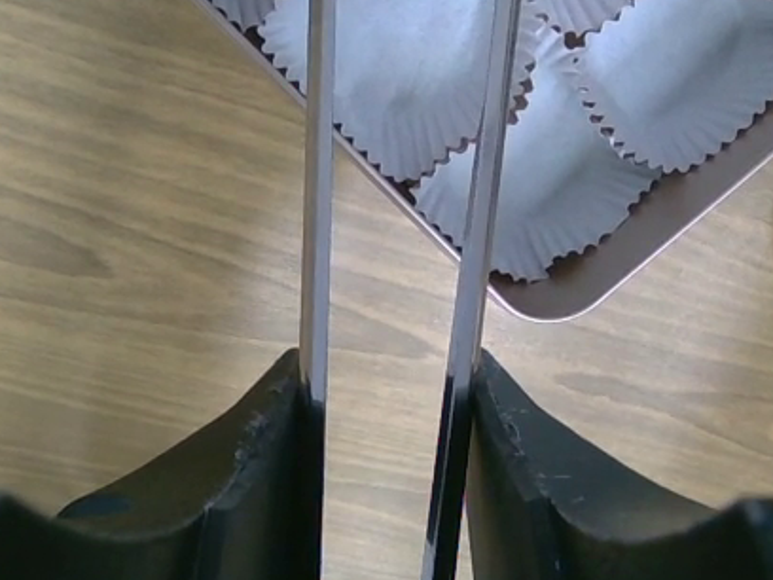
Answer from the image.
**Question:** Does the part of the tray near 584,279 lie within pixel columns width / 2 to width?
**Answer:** yes

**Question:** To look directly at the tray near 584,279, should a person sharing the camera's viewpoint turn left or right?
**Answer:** right

